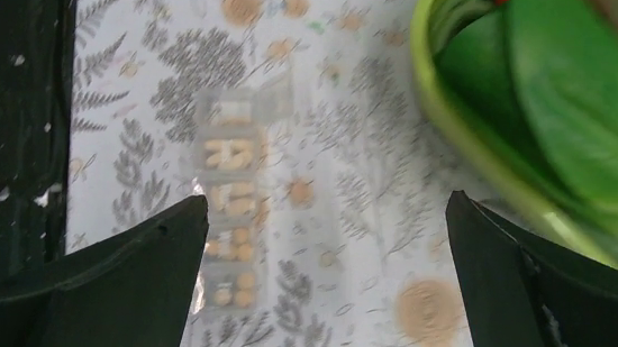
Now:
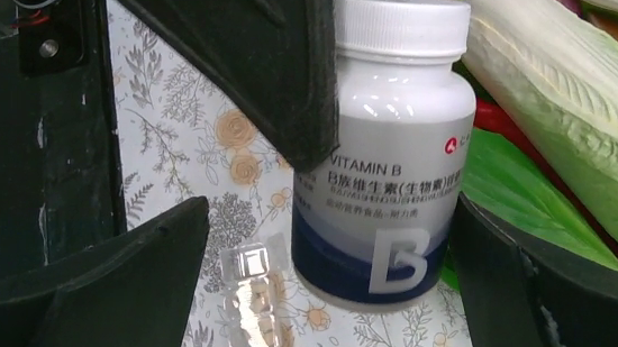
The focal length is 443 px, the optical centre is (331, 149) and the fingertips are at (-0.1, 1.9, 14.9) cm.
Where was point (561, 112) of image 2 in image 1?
out of view
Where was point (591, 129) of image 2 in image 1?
out of view
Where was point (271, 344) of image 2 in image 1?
[244, 210]
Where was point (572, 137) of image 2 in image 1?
out of view
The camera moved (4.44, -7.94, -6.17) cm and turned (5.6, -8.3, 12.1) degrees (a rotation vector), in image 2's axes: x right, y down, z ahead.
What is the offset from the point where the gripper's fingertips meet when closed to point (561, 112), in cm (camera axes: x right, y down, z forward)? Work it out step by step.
Match in image 1: out of view, so can't triangulate
Depth by eye ≈ 25.4 cm
Right of the camera = (x - centre x) * depth / focal length = (561 - 331) * 25.4 / 443 = 13.2 cm
Down from the camera = (y - centre y) * depth / focal length = (112 - 149) * 25.4 / 443 = -2.1 cm
Offset = (right, down, depth) - fingertips = (13.2, -2.1, 25.4) - (-0.1, 1.9, 14.9) = (13.3, -4.0, 10.5) cm
Between the fingers? no
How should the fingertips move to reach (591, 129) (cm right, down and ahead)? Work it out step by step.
Match in image 1: out of view, so can't triangulate
Depth by eye ≈ 24.1 cm
Right of the camera ≈ 14.3 cm
Down from the camera ≈ -1.1 cm
Offset = (right, down, depth) - fingertips = (14.3, -1.1, 24.1) - (-0.1, 1.9, 14.9) = (14.4, -3.0, 9.2) cm
Between the fingers? no
